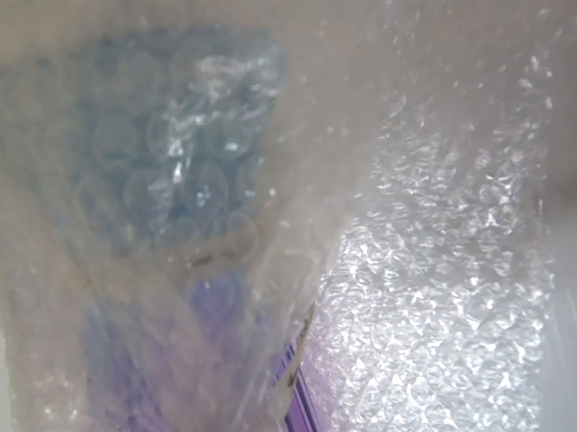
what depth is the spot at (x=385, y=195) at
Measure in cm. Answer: 17.8 centimetres
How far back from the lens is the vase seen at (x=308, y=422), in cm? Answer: 19.2 centimetres
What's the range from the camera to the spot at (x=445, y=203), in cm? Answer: 18.0 centimetres
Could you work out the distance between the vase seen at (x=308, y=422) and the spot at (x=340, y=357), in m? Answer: 0.037 metres
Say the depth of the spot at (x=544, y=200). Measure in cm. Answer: 18.1 centimetres
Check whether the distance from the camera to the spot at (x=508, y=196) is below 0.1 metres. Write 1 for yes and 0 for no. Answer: 0
